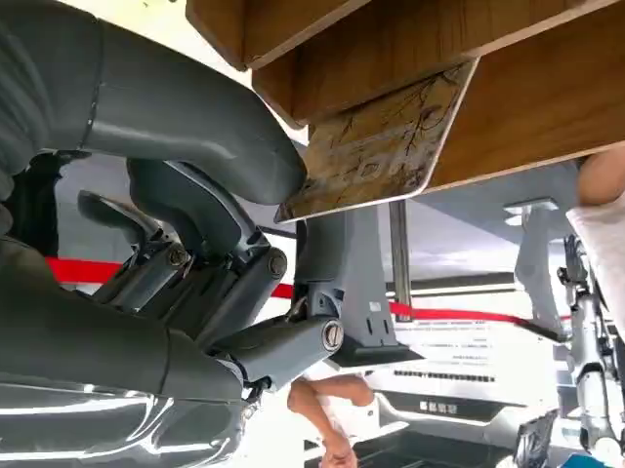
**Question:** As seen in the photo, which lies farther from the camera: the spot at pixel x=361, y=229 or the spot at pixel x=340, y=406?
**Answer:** The spot at pixel x=340, y=406 is the more distant one.

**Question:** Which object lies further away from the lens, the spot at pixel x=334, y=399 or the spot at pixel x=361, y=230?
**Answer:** The spot at pixel x=334, y=399 is the more distant one.

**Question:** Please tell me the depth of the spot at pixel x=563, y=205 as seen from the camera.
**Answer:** Estimated at 317 cm.

